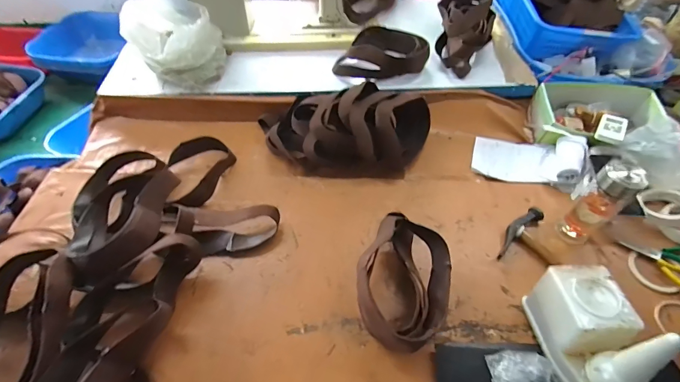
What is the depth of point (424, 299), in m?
0.586
